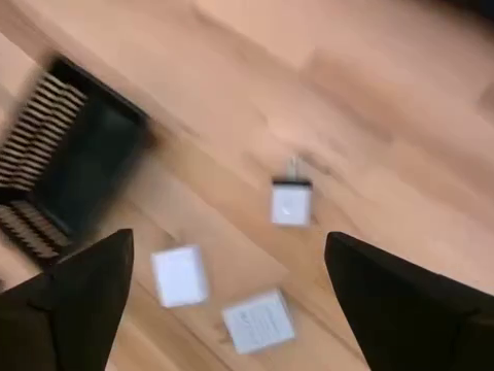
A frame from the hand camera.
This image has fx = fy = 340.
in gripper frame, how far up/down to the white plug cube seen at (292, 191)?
3.1 centimeters down
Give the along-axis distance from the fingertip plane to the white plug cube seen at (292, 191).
12.8 centimeters
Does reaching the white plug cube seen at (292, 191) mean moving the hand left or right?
Right
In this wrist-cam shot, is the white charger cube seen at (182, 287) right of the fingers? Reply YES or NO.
NO
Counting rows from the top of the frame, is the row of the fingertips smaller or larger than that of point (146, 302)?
Smaller
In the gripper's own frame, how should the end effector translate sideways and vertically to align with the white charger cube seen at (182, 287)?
2.4 centimeters to the left, 10.5 centimeters down
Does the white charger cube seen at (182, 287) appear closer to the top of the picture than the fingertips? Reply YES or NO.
NO
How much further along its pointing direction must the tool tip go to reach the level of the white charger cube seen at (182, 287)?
11.7 centimeters
